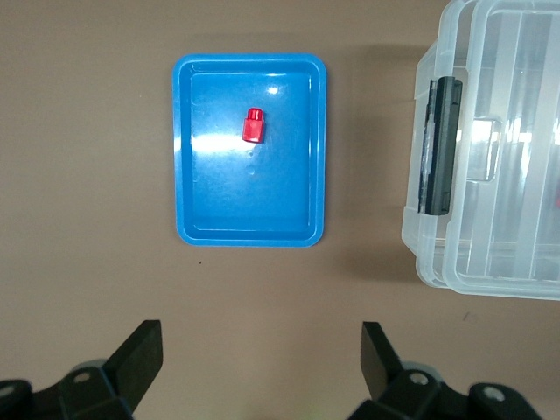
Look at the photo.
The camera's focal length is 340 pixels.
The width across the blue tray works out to 265 mm.
